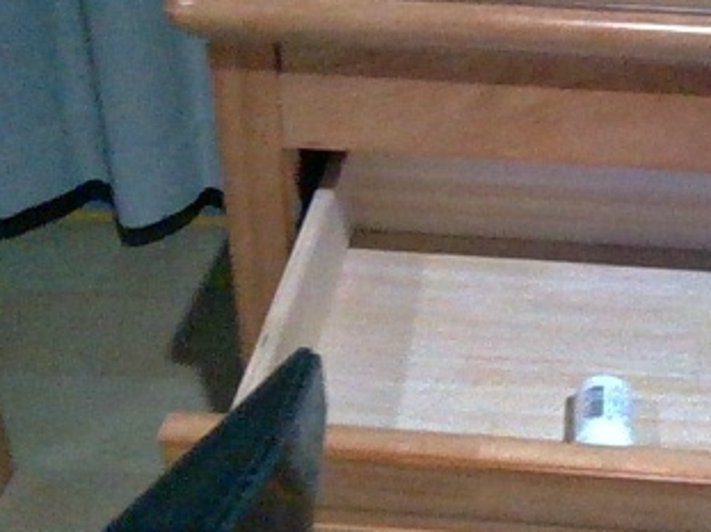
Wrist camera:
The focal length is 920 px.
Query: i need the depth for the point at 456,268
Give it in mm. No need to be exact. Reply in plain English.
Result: The depth of the point at 456,268 is 568 millimeters.
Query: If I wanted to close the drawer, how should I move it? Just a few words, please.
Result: Push its front gently inward.
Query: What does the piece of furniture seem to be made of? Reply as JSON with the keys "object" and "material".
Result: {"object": "furniture", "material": "wood"}
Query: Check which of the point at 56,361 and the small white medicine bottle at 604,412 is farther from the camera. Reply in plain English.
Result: Ranking the point at 56,361 and the small white medicine bottle at 604,412 by depth, the farther comes out as the point at 56,361.
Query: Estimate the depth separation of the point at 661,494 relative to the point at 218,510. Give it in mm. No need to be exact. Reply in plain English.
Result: The point at 661,494 sits deeper in the scene than the point at 218,510, by 239 millimeters.
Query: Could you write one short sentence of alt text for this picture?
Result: A small white container sits in an open wooden drawer, with a blue-grey curtain in the background.
